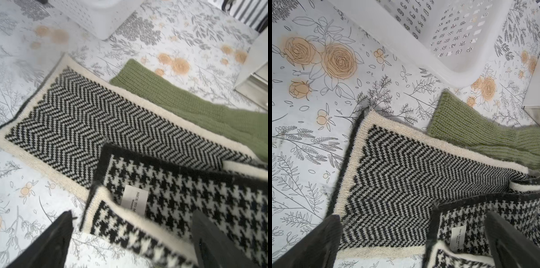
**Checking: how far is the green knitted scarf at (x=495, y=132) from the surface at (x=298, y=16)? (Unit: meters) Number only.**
0.372

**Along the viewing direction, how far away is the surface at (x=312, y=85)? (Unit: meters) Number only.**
0.179

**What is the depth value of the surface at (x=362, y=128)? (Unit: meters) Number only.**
0.206

